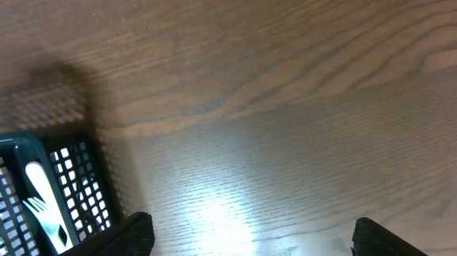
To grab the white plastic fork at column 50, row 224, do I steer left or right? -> Looks like left.
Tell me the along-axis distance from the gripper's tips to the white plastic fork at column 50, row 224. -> About 17.8 centimetres, forward only.
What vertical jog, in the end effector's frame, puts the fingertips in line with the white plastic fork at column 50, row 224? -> You'd move 16.0 centimetres down.
